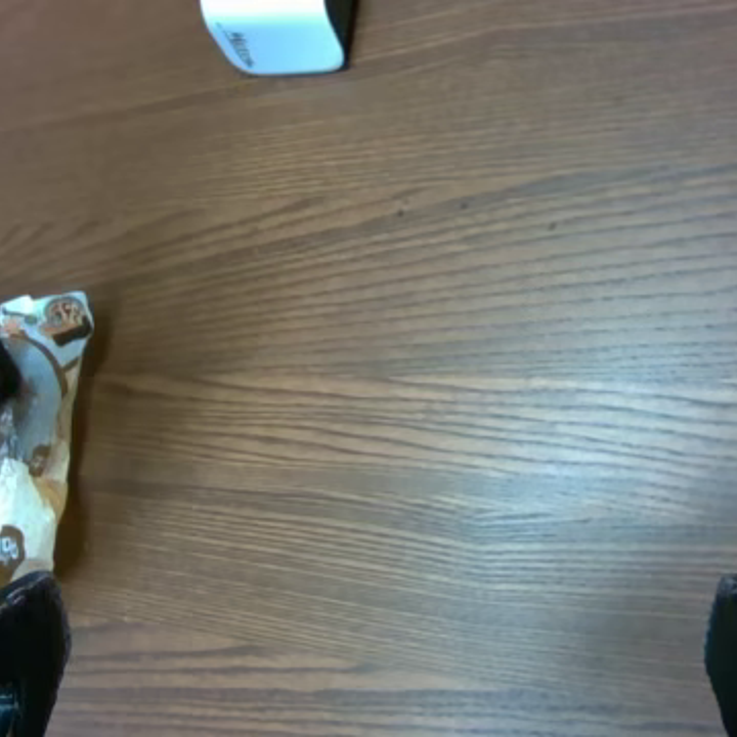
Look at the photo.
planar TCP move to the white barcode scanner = 7 centimeters left / 9 centimeters up
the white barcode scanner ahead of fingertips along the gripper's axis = 40 centimeters
